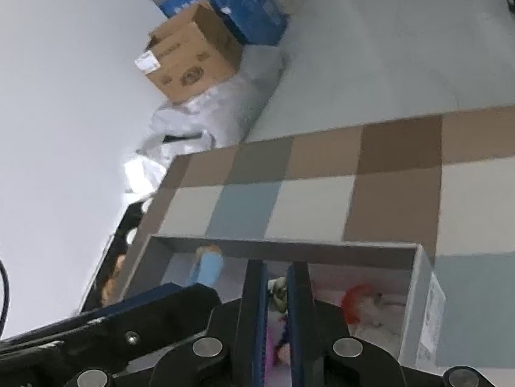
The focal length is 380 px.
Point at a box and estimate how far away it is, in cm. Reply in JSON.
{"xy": [191, 52], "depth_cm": 106.5}
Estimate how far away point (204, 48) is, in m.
1.06
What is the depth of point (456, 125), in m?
0.24
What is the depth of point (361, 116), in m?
0.92
